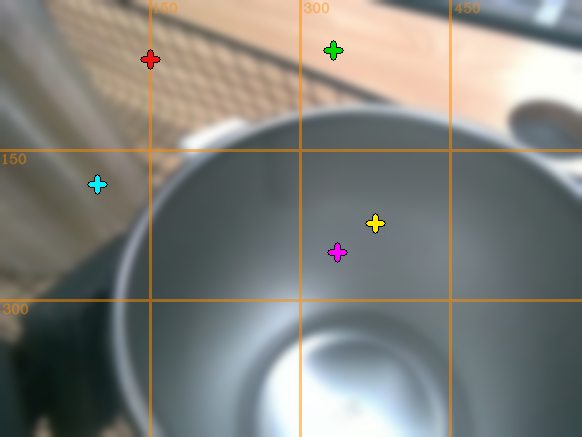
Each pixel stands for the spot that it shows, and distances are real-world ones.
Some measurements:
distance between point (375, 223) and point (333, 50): 22.2 cm.
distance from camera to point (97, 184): 18.3 cm.
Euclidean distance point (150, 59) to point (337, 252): 23.3 cm.
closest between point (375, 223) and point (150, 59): Point (375, 223).
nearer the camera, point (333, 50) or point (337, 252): Point (337, 252).
